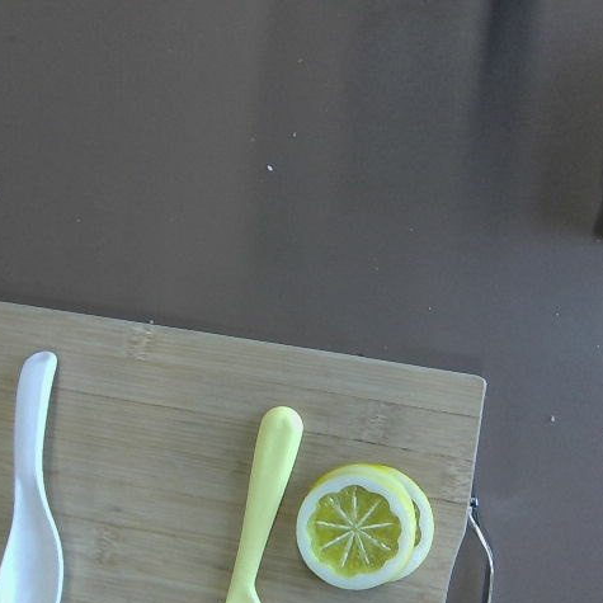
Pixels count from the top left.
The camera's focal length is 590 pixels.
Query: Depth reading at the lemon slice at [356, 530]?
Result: 0.292m
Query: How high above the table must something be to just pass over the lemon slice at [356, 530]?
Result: 0.031m
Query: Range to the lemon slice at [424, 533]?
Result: 0.296m
